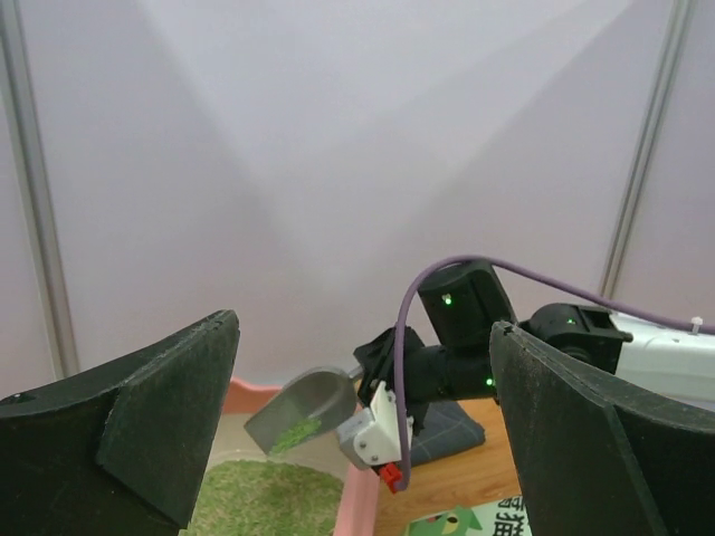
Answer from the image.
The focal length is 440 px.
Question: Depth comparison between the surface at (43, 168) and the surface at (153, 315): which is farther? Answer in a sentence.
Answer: The more distant is the surface at (153, 315).

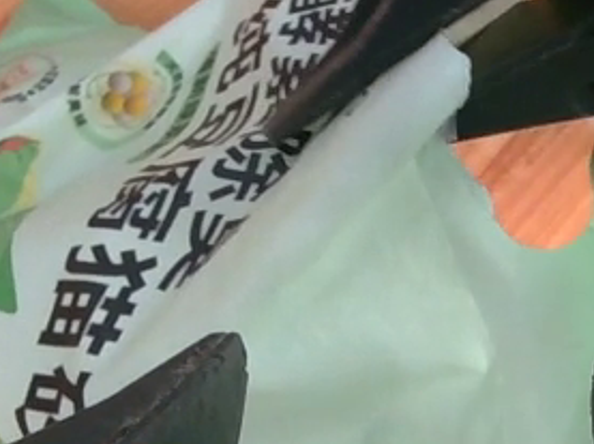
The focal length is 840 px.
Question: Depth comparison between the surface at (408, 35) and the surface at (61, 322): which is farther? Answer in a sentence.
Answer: The more distant is the surface at (61, 322).

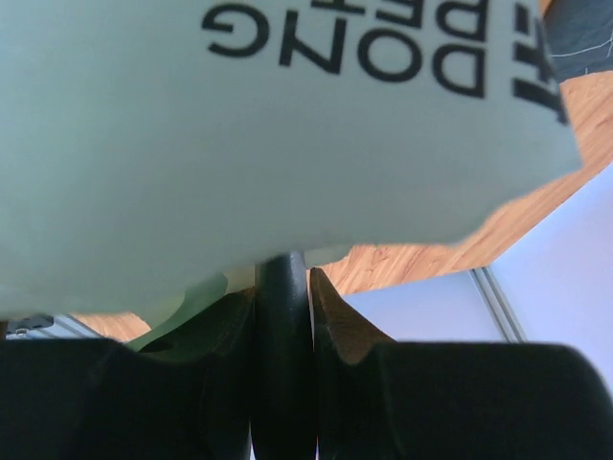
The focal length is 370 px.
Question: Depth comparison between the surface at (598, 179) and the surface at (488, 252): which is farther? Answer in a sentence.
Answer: The more distant is the surface at (488, 252).

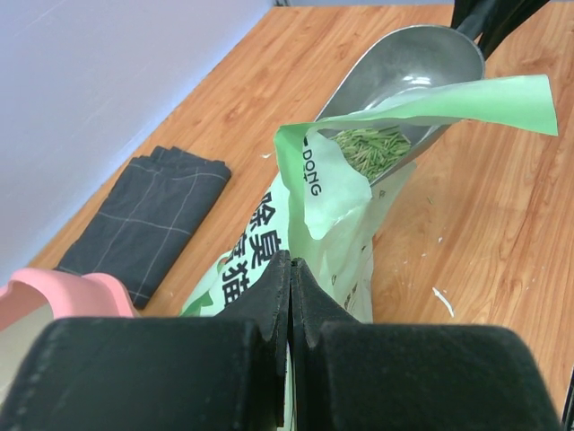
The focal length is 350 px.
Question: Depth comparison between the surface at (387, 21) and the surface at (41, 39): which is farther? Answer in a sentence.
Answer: The more distant is the surface at (387, 21).

